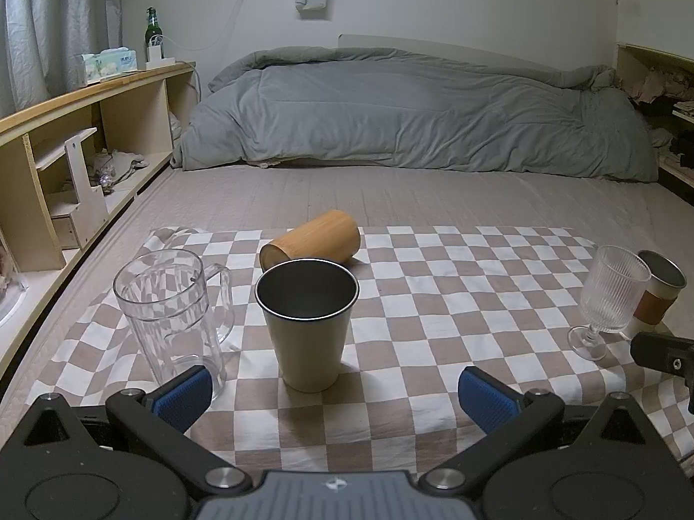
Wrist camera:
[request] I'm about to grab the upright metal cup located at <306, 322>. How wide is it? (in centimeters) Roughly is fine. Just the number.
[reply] 7
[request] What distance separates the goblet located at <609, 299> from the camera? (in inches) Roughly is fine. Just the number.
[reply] 13
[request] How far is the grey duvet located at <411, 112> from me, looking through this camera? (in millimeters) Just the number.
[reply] 1076
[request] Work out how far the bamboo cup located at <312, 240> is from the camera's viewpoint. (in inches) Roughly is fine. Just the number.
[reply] 18
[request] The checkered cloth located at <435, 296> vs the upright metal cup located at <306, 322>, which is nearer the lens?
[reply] upright metal cup
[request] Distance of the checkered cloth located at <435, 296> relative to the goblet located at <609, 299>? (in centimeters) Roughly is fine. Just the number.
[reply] 22
